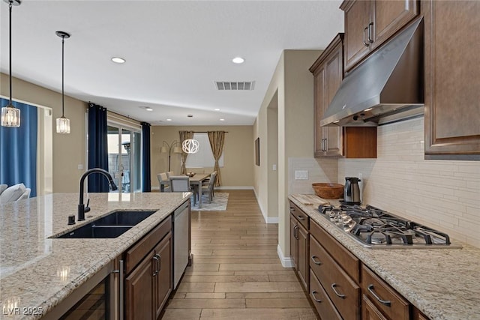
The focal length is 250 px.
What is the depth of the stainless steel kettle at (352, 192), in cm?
234.6
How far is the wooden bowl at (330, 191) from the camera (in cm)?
265.2
